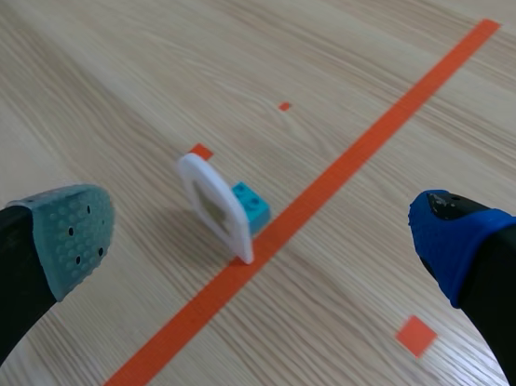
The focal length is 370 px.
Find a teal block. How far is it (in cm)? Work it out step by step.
Location: (256, 208)
Endpoints: (243, 182), (263, 227)
Apparent size = √((263 − 243)² + (227 − 182)²) = 49 px
Physical size ≈ 3.8 cm
Distance from the camera = focal length × physical size ÷ apparent size = 370 × 3.8 ÷ 49 = 28.7 cm
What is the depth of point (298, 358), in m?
0.225
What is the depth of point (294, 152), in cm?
30.5
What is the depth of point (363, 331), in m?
0.231
